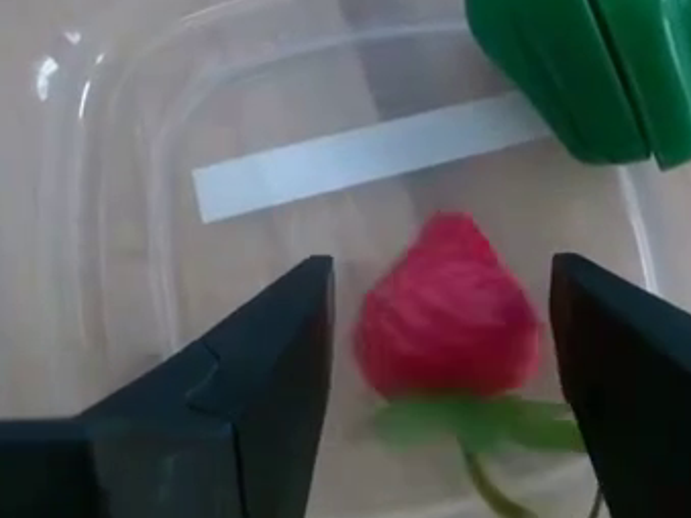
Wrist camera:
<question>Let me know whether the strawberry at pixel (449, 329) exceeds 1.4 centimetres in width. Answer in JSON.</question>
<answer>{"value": true}</answer>
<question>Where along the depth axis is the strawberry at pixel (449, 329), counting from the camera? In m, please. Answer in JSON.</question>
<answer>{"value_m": 0.112}</answer>
